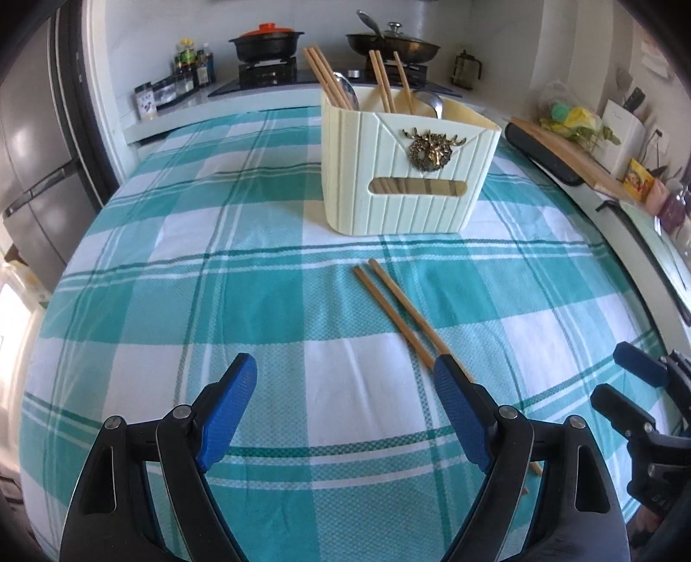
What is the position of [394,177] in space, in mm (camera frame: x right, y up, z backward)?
(44, 94, -214)

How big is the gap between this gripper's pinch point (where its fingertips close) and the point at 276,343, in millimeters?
74

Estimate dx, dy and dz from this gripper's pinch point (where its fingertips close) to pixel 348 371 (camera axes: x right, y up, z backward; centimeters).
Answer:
(0.4, -2.3, -4.5)

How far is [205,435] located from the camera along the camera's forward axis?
0.210ft

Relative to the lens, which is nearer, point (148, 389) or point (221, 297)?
point (148, 389)

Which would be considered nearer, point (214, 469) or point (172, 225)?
point (214, 469)

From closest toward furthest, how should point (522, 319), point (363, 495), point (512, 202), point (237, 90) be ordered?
point (363, 495) < point (522, 319) < point (512, 202) < point (237, 90)

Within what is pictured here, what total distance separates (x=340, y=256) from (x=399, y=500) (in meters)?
0.201

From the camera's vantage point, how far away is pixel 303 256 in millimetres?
240

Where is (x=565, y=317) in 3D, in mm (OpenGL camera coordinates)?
(233, -32, -207)

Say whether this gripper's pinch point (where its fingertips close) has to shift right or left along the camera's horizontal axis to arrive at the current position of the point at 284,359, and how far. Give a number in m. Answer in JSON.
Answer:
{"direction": "left", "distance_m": 0.041}

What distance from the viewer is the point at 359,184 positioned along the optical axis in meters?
0.214

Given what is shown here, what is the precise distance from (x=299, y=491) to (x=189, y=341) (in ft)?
0.448

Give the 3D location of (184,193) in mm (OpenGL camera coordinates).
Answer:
(-224, 131, -311)

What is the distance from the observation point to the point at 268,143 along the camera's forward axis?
1.328 ft

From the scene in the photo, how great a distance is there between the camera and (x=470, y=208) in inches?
9.73

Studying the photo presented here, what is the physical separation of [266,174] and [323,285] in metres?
0.211

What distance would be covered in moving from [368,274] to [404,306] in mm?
43

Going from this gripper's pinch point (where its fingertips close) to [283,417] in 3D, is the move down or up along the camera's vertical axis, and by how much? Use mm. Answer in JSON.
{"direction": "down", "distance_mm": 50}

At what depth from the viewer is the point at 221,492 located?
11.6 cm

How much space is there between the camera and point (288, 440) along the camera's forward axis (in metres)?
0.144

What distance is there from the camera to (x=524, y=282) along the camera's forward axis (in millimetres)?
233

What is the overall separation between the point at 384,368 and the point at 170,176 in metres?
0.428

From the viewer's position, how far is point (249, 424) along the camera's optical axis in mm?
149

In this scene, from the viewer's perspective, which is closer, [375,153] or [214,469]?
[214,469]

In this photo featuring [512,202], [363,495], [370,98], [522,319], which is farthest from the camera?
[512,202]

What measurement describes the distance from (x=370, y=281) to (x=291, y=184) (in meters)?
0.180
